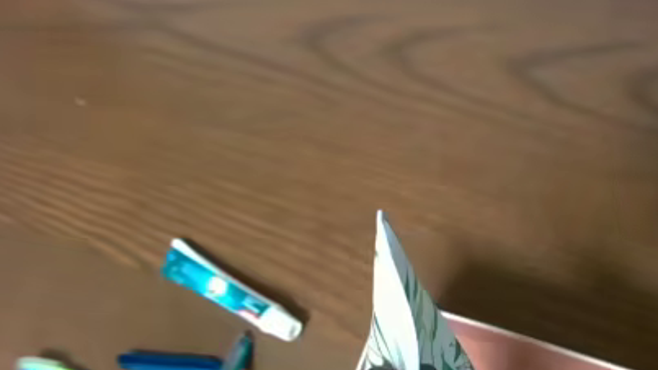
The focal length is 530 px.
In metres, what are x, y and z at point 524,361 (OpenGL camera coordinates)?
(0.128, -0.115, -0.326)

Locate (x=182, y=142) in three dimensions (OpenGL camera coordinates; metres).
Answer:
(-0.133, 0.038, -0.512)

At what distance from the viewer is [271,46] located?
51.9cm

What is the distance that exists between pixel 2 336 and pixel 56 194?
13.6cm

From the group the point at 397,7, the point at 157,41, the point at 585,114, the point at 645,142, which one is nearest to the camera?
the point at 645,142

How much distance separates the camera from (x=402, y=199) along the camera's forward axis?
15.99 inches

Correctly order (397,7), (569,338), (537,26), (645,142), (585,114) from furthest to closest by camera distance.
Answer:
(397,7)
(537,26)
(585,114)
(645,142)
(569,338)

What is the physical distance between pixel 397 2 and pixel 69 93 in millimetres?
357

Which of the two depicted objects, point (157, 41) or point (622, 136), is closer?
point (622, 136)

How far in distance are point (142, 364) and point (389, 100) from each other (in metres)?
0.289

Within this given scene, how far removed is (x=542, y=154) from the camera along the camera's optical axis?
378 millimetres

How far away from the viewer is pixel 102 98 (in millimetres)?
575

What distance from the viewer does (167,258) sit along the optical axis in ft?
1.498

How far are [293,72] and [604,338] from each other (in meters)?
0.340

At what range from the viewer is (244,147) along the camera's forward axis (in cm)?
48.3

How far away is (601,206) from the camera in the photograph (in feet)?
1.139

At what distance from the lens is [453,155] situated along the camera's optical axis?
0.405 meters

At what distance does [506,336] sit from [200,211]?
27.9cm

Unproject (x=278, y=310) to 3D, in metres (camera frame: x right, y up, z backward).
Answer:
(-0.036, -0.093, -0.393)

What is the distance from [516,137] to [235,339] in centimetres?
26.3

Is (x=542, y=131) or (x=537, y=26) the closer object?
(x=542, y=131)

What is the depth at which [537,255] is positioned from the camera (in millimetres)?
351

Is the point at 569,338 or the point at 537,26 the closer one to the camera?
the point at 569,338
